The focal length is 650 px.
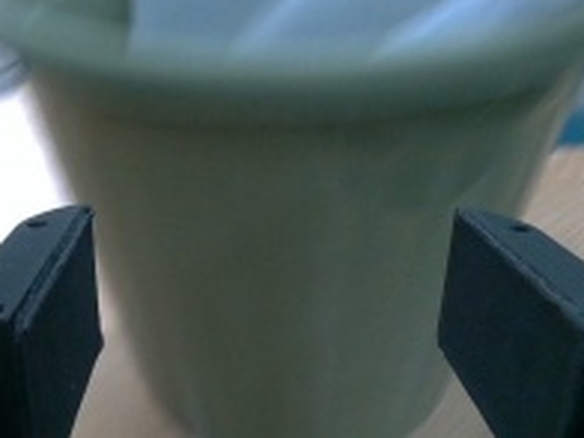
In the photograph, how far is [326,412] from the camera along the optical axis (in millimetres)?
248

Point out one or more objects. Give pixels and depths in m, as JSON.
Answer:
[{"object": "bucket", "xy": [305, 230], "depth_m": 0.183}]

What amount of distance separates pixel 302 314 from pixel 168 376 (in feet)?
0.275

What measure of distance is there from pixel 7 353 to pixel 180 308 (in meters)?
0.148

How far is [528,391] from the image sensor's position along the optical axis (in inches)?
3.48

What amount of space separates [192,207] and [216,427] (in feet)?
0.410

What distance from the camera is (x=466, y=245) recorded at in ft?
0.349

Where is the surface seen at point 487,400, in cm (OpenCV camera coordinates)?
(3.0, 2.8, 9.9)

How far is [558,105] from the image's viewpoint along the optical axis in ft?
0.628

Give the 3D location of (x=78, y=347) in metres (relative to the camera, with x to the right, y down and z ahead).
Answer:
(-0.032, 0.019, 0.094)

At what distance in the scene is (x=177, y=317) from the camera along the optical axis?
0.733 feet

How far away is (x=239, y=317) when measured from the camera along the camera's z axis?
0.211 meters

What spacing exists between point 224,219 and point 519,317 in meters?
0.105

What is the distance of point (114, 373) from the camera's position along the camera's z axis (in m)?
0.315

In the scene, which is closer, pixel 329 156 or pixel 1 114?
pixel 329 156

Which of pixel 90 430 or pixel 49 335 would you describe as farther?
pixel 90 430

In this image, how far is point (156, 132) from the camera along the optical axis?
0.166 m

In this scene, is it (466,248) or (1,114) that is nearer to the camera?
(466,248)
